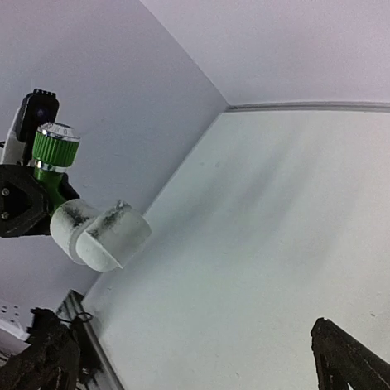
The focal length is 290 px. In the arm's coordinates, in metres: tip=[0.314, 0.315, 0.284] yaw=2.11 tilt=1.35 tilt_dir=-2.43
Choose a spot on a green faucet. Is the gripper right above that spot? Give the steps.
Green faucet: at (55, 147)
Spot straight below the gripper: (343, 387)
Error right in the picture ≈ -0.101 m
Error up in the picture ≈ 0.154 m
Picture right, in the arm's axes = (cos(yaw), sin(yaw)) = (cos(2.11), sin(2.11)) = (-0.513, 0.858)
Picture up, in the arm's axes = (-sin(yaw), cos(yaw)) = (-0.858, -0.513)
Move = error right × picture right + error up × picture up = -0.101 × (-0.513, 0.858) + 0.154 × (-0.858, -0.513) = (-0.080, -0.166) m
Target = tip + move = (0.314, 0.315) + (-0.080, -0.166) = (0.234, 0.149) m
Length of the move = √((-0.080)² + (-0.166)²) = 0.184 m
Lined up (within 0.02 m)? 0.184 ≥ 0.02, so no
